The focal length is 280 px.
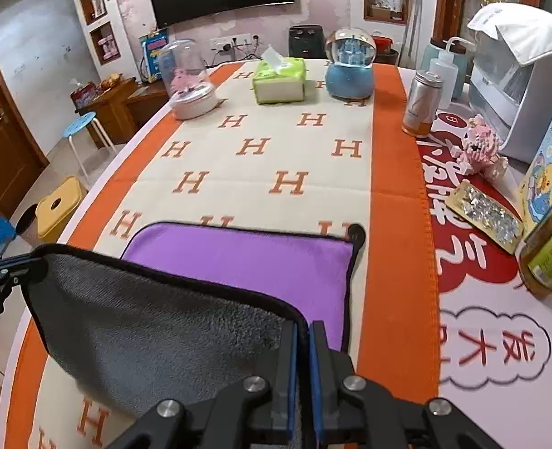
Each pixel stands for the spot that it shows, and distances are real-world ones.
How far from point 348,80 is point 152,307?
50.4 centimetres

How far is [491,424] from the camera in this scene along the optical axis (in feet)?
0.47

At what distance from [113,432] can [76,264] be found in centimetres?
16.9

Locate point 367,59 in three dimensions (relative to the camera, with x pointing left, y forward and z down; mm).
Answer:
(-166, 447, -323)

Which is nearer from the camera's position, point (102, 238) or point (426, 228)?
point (426, 228)

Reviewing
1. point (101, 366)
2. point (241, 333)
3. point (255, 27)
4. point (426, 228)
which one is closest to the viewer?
point (241, 333)

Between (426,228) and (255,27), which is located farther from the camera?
(255,27)

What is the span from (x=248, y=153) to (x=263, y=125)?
0.287ft

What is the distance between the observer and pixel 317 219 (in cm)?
32.1

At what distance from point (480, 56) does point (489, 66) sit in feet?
0.17

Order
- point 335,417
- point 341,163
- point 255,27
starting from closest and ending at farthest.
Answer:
point 335,417
point 341,163
point 255,27

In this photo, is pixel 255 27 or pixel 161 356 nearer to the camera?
pixel 161 356

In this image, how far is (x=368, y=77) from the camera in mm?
472

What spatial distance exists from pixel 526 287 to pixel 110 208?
60.0cm

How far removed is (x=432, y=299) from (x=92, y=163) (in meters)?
2.63

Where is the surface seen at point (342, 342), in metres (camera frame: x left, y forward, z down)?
(-0.058, 0.223, 0.104)

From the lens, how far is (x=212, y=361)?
14.8cm

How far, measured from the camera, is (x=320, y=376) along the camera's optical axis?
79 mm

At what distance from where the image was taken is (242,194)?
36.5cm

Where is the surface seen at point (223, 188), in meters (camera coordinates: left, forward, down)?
(0.073, 0.378, -0.050)

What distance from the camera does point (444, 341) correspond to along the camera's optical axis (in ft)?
0.69

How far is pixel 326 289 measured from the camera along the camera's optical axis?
0.26m

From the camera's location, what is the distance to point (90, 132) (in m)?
2.06
